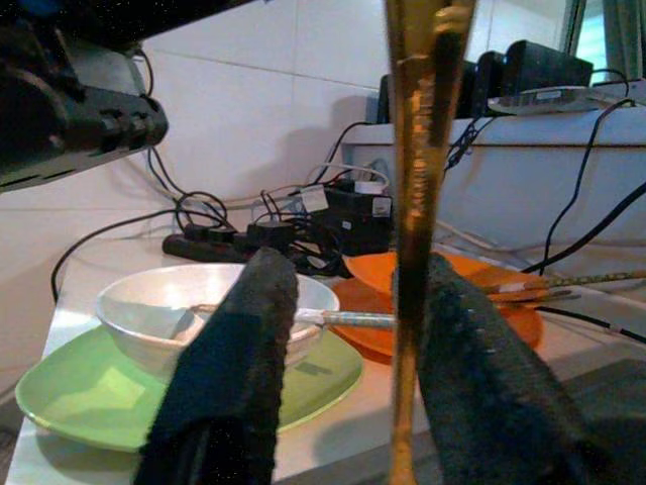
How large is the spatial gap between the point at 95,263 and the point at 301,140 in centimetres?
46.0

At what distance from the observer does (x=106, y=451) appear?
23.5 centimetres

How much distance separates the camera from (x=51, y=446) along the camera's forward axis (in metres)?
0.238

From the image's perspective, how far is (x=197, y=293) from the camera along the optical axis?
342 mm

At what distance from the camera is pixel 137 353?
24.2 centimetres

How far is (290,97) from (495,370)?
2.757ft

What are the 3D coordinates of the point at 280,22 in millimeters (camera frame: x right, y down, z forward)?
(-83, -430, 802)

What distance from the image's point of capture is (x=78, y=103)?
7.9cm

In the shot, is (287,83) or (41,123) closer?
(41,123)

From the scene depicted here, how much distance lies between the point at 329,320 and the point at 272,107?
67.0 centimetres

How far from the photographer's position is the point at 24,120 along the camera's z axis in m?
0.077

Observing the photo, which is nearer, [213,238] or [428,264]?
[428,264]

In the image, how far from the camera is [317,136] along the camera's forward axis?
34.35 inches

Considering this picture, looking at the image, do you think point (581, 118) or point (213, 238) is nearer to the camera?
point (581, 118)

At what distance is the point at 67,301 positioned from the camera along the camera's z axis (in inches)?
17.97

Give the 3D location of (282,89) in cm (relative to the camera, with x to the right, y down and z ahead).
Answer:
(-8.1, -30.6, 82.8)

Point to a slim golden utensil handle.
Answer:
(418, 153)

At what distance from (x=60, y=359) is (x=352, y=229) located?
0.481 m
